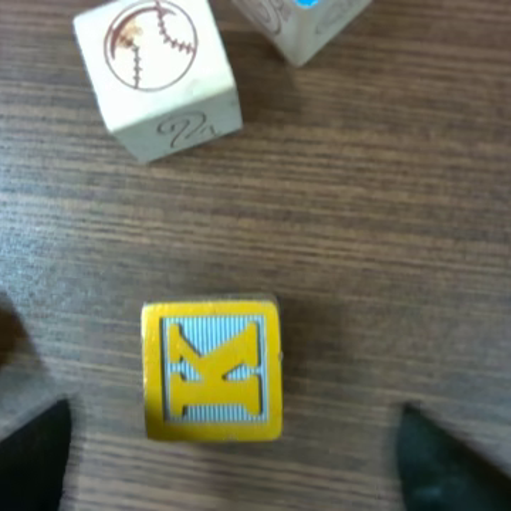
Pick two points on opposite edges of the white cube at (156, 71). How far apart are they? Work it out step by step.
True size ≈ 3.0 cm
Endpoints: (95, 92), (223, 50)
Size in pixels = √((223 − 95)² + (92 − 50)²) = 135 px
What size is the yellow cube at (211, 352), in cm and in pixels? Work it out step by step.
True size ≈ 3.0 cm
Endpoints: (210, 299), (214, 440)
Size in pixels = √((214 − 210)² + (440 − 299)²) = 141 px
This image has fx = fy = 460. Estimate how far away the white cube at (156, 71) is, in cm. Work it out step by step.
Depth = focal length × true size ÷ size in pixels = 460 × 3.0 ÷ 135 = 10.2 cm
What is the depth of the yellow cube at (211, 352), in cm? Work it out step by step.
Depth = focal length × true size ÷ size in pixels = 460 × 3.0 ÷ 141 = 9.8 cm
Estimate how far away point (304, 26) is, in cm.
10.8
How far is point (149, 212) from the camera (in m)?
0.132
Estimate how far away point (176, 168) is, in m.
0.132
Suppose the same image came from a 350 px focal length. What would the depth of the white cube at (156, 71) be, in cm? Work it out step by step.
Depth = focal length × true size ÷ size in pixels = 350 × 3.0 ÷ 135 = 7.8 cm
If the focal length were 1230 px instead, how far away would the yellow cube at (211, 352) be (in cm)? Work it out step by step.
Depth = focal length × true size ÷ size in pixels = 1230 × 3.0 ÷ 141 = 26.2 cm
